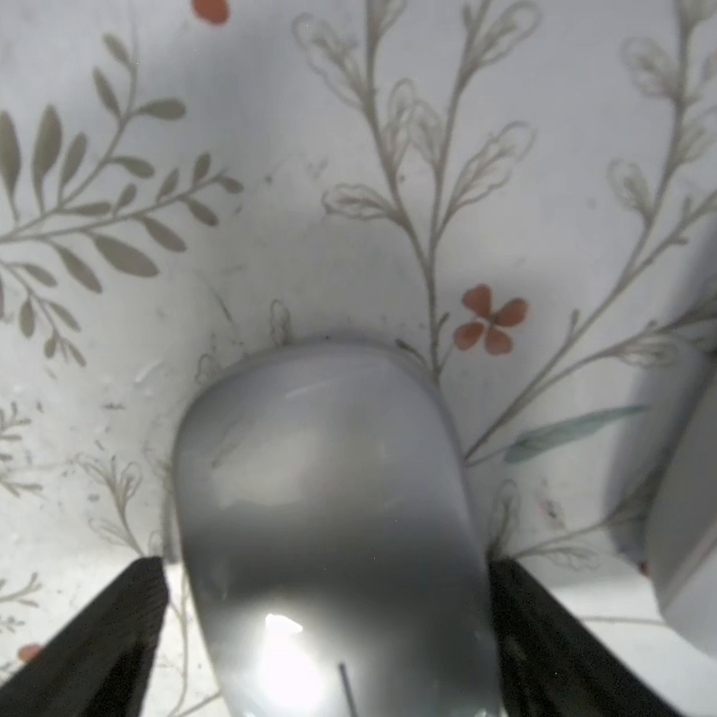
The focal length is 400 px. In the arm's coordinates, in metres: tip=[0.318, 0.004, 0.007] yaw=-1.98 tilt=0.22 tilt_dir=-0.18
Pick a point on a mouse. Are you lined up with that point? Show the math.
Mouse: pixel (335, 563)
Spot straight below the gripper: (331, 580)
Gap right in the image ≈ 0.001 m
Gap up in the image ≈ 0.019 m
Image right, in the arm's axes = (cos(yaw), sin(yaw)) = (cos(-1.98), sin(-1.98)) = (-0.398, -0.917)
Image up, in the arm's axes = (-sin(yaw), cos(yaw)) = (0.917, -0.398)
Move = gap right × image right + gap up × image up = 0.001 × (-0.398, -0.917) + 0.019 × (0.917, -0.398) = (0.017, -0.008) m
Target = tip + move = (0.318, 0.004) + (0.017, -0.008) = (0.335, -0.004) m
Distance to move = √(0.017² + (-0.008)²) = 0.019 m
Lined up (within 0.02 m)? 0.019 < 0.02, so yes
